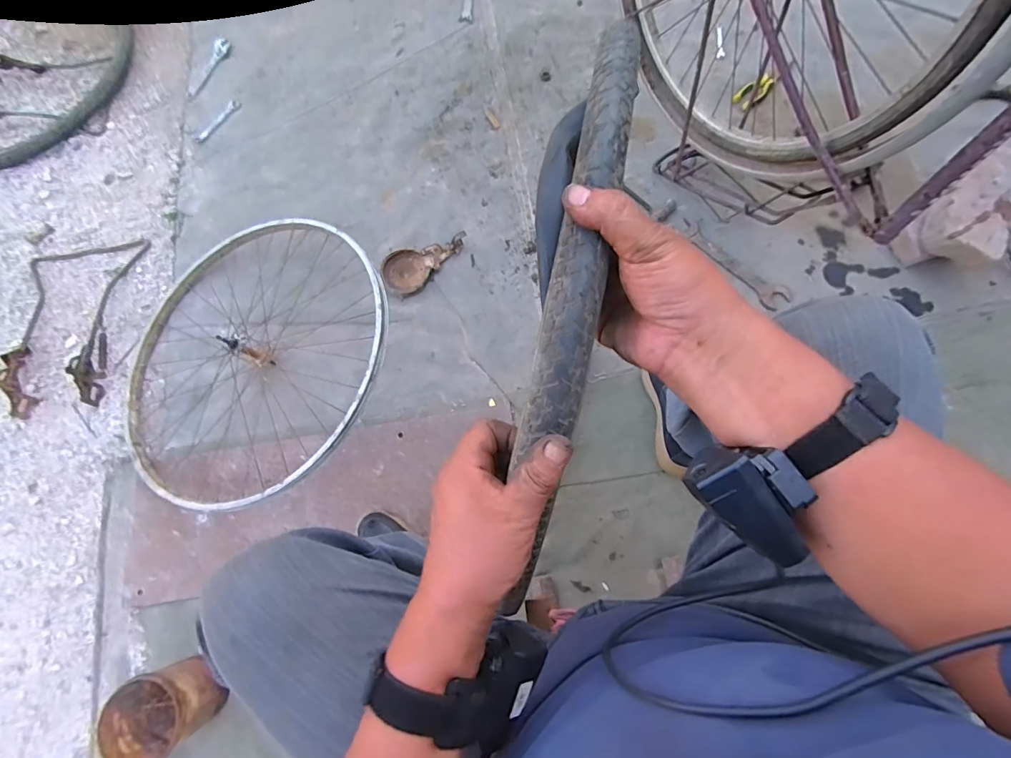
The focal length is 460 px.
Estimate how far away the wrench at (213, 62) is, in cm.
115.9
